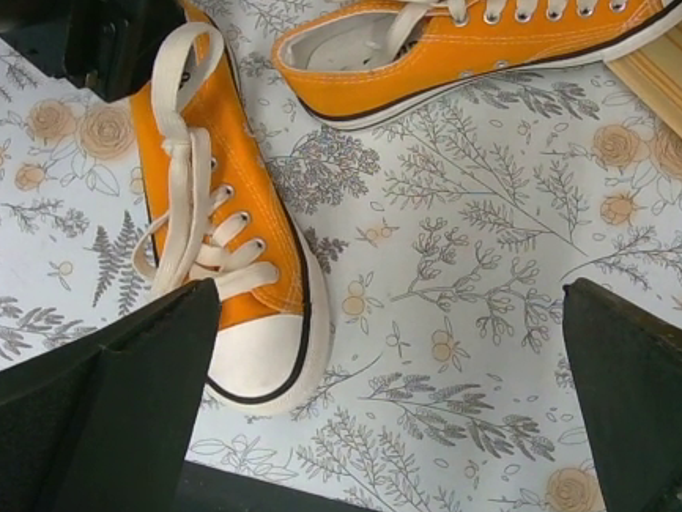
Q1. If I'm looking through this camera, how far away is the point at (x=282, y=0)? Reply in plain English.
A1. The point at (x=282, y=0) is at a depth of 398mm.

Q2. in the picture how much farther away the point at (x=2, y=92) is than the point at (x=318, y=331)
Reply in plain English.
A2. Along the viewing axis, the point at (x=2, y=92) lies beyond the point at (x=318, y=331) by 74mm.

Q3. please estimate depth for the point at (x=295, y=112)
Reply in plain English.
A3. In this image, the depth of the point at (x=295, y=112) is roughly 387mm.

Q4. Depth reading at the point at (x=348, y=11)? Reply in plain English.
A4. The point at (x=348, y=11) lies at roughly 327mm from the camera.

Q5. What's the distance to the point at (x=678, y=222) from the camera position? Reply in plain English.
A5. The range from the camera to the point at (x=678, y=222) is 348mm.

